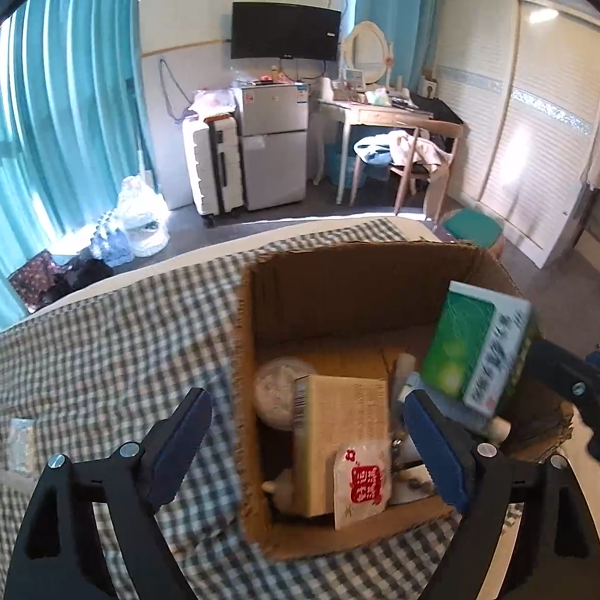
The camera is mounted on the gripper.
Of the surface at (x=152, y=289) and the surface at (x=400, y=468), the surface at (x=152, y=289) is lower.
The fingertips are one hundred eighty-nine millimetres off the tabletop.
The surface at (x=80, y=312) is eighteen millimetres above the tabletop.
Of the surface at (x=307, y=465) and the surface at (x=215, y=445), the surface at (x=215, y=445) is lower.
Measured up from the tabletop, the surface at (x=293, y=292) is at ninety-five millimetres.
